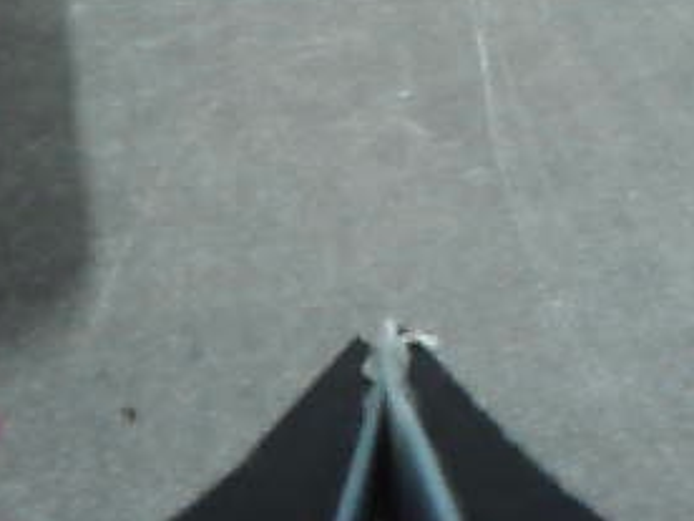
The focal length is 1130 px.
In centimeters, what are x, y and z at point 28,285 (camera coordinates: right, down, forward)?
(-8.7, 0.6, 31.9)

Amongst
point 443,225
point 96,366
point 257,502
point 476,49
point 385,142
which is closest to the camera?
point 257,502

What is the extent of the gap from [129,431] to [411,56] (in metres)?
0.20

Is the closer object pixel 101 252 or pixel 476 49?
pixel 101 252

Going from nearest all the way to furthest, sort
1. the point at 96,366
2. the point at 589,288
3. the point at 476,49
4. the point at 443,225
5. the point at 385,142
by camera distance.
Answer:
the point at 96,366, the point at 589,288, the point at 443,225, the point at 385,142, the point at 476,49

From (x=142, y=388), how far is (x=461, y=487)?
0.20 m

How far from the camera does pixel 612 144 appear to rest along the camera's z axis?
0.37m

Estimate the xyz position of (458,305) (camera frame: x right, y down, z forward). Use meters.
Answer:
(0.031, 0.012, 0.312)

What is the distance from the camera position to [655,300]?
313 mm

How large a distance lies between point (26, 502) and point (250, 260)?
93 mm

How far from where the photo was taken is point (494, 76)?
407 mm

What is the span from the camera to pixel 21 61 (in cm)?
41.0

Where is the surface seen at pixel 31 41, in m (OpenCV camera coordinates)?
(-0.117, -0.082, 0.422)

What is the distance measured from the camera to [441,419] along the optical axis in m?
0.11

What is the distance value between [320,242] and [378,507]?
8.63 inches

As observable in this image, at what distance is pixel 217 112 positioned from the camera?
0.39 metres

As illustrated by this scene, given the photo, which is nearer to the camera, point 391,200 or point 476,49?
point 391,200

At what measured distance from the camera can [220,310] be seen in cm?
31.0

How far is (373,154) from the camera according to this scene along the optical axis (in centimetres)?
36.7

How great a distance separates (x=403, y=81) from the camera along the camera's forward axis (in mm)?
403

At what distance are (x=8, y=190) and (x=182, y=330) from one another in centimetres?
8.6

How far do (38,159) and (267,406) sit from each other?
13.1cm

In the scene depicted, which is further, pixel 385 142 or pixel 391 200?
pixel 385 142
